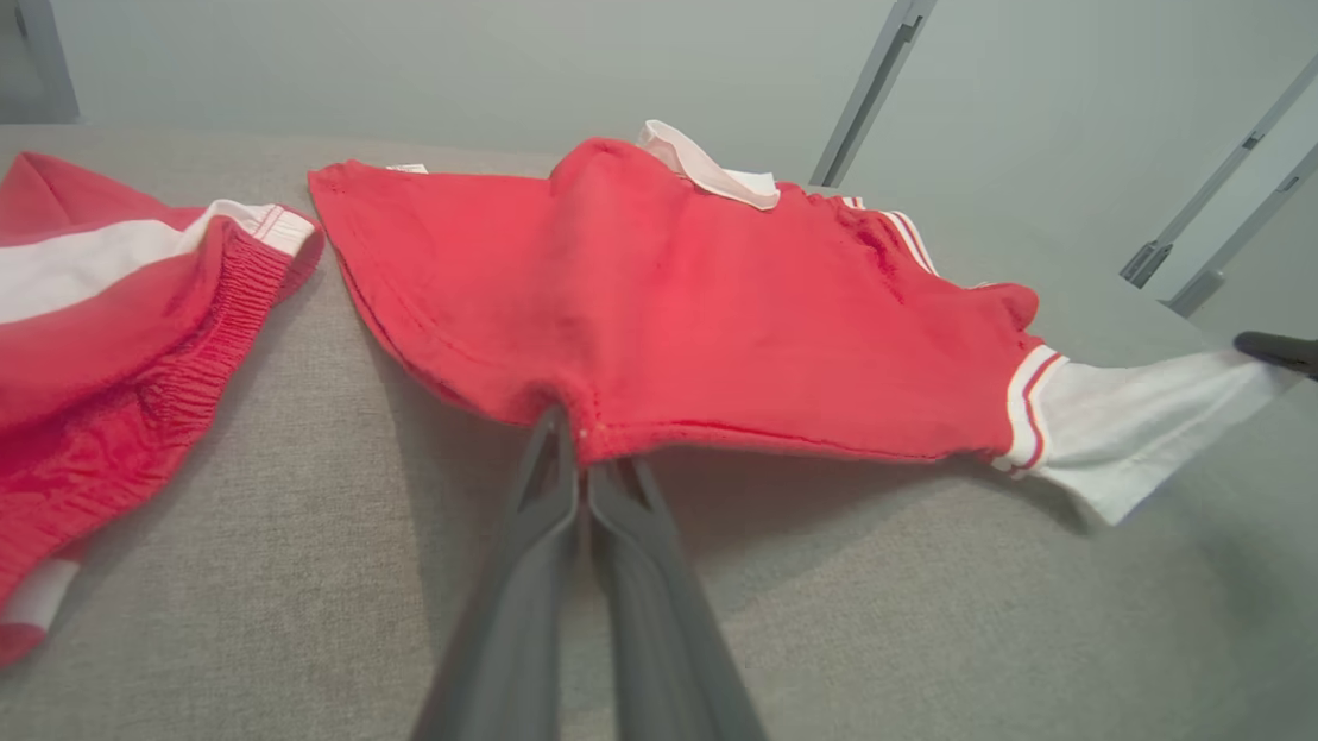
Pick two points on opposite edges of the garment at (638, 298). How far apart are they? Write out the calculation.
True size ~ 44.8 cm
Opposite edges: (310, 175), (1147, 491)
Size in pixels = sqrt((1147 - 310)**2 + (491 - 175)**2) = 895 px
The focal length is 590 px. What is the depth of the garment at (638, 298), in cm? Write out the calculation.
Depth = focal length * true size / size in pixels = 590 * 44.8 / 895 = 29.5 cm
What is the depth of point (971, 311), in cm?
34.9
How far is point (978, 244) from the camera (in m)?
0.521
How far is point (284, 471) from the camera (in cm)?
19.4
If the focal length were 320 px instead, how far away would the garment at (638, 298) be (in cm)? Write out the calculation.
Depth = focal length * true size / size in pixels = 320 * 44.8 / 895 = 16.0 cm
